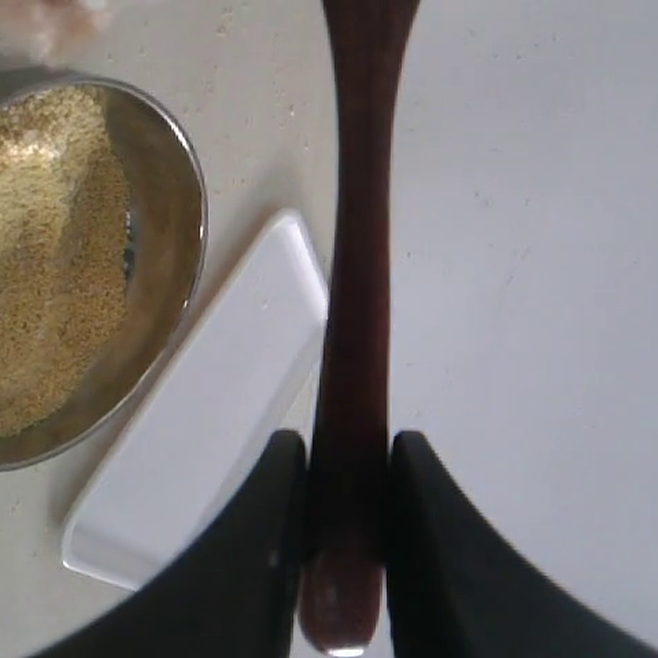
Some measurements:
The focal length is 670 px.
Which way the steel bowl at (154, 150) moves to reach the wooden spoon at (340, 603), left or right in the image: right.
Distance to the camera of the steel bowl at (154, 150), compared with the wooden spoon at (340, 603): farther.
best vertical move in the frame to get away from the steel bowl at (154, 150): down
